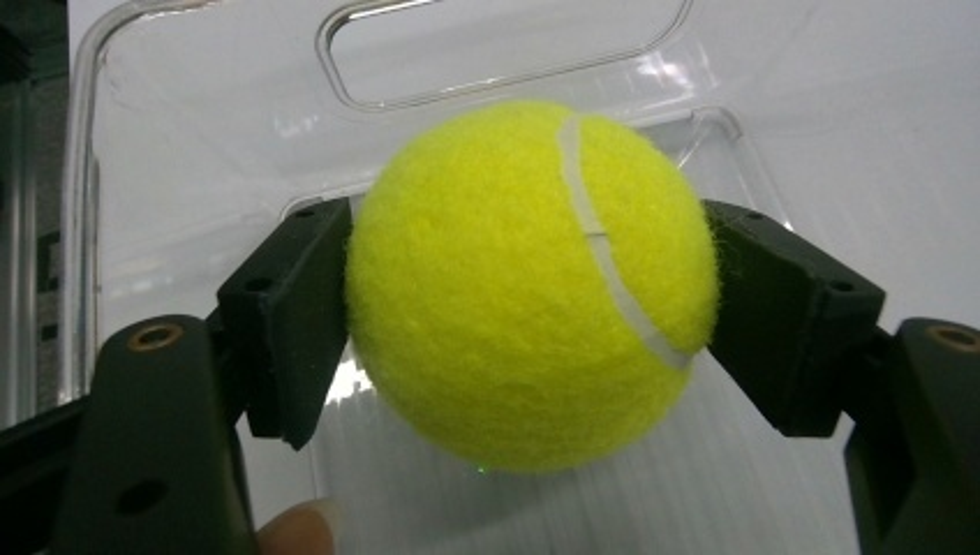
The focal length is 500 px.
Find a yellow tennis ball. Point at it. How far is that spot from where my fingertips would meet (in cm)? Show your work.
Where the fingertips would meet: pixel (512, 256), depth ≈ 10.8 cm
Yellow tennis ball: pixel (530, 283), depth ≈ 6.2 cm
Forward = object depth - fingertip depth = 6.2 - 10.8 = -4.6 cm
Right of the fingertips ≈ 0.0 cm
Down from the fingertips ≈ 0.5 cm
Distance = sqrt(forward^2 + right^2 + down^2) = sqrt((-4.6)^2 + 0.0^2 + 0.5^2) = 4.6 cm
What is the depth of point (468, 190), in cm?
6.5
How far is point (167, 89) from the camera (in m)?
0.175
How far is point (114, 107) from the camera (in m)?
0.175
